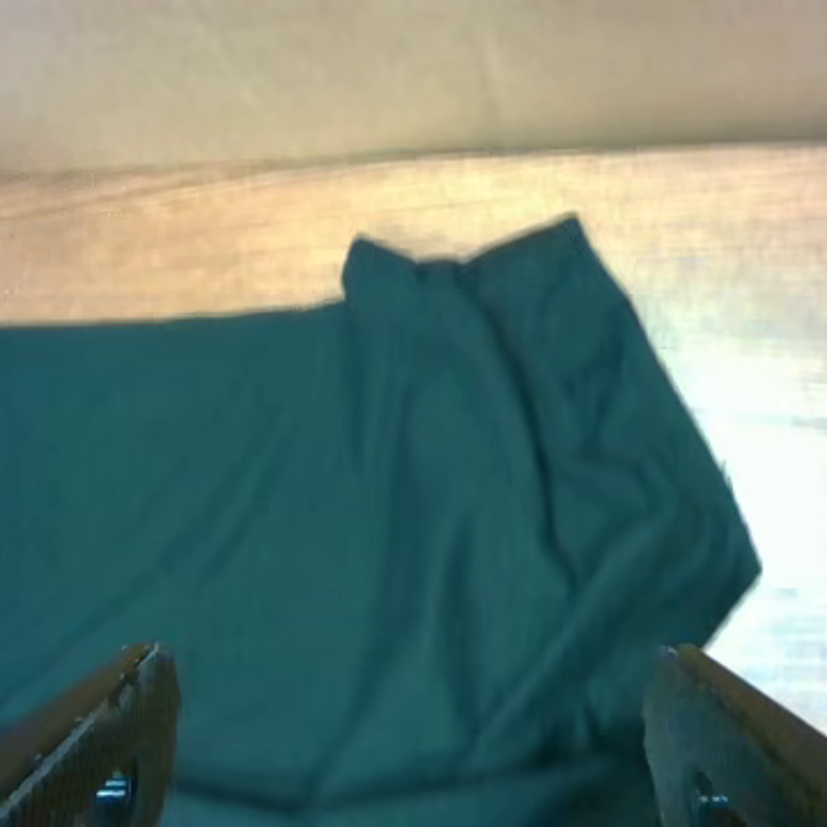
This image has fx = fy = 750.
Q1. Left or right of the gripper: the dark fabric seen at (x=377, y=492)?
A1. Left.

Q2. Along the line the hand is pointing, how far ahead of the fingertips does the dark fabric seen at (x=377, y=492) lie?
A2. About 0.298m.

